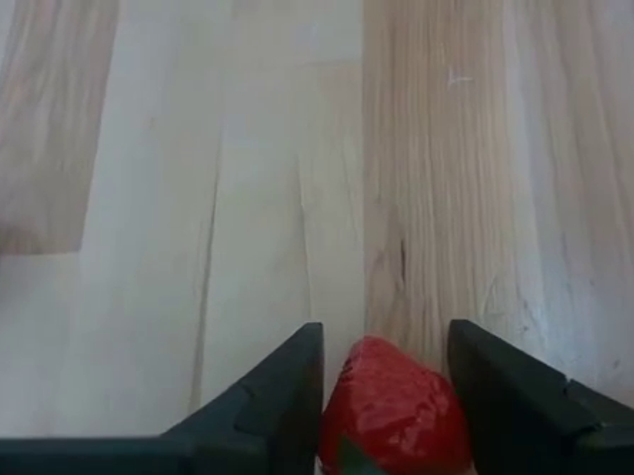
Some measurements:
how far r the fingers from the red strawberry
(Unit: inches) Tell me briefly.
From the fingertips, the distance to the red strawberry comes to 1.0 in.

